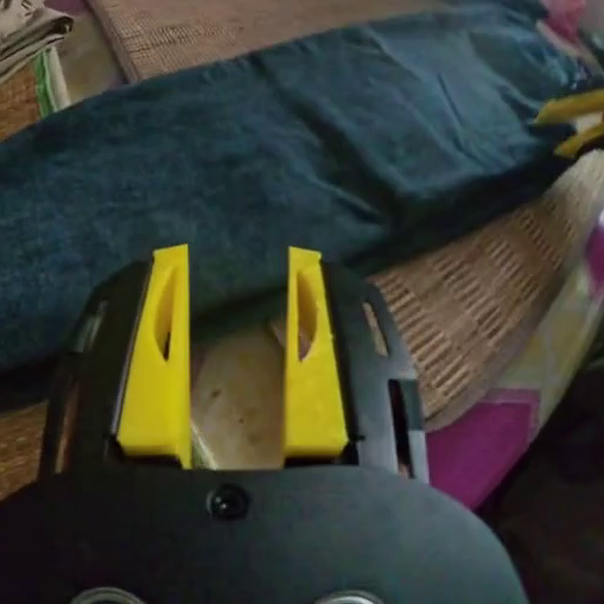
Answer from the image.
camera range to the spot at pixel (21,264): 0.200 m.
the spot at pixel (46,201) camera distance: 0.220 m.
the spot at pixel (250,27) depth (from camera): 0.374 m.
